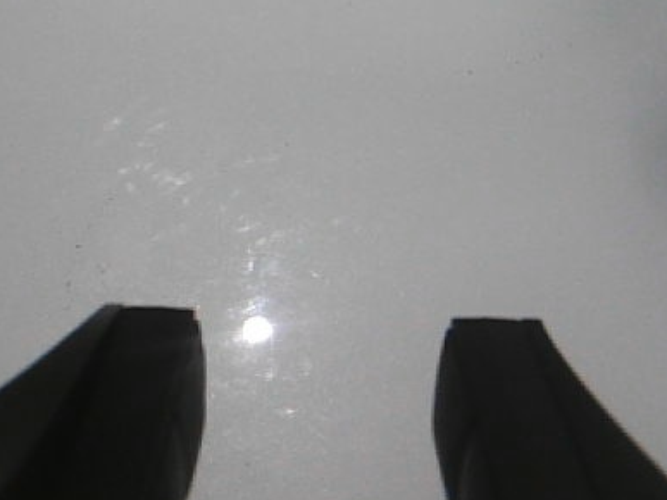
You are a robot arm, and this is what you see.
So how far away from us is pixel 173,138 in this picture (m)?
About 0.427 m
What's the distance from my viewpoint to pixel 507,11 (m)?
About 0.472 m
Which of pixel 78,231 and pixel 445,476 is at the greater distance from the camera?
Pixel 78,231
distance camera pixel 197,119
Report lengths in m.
About 0.434 m
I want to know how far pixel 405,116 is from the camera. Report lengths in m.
About 0.429 m
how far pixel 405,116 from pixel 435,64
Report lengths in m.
About 0.042 m
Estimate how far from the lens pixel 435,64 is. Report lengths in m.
About 0.450 m
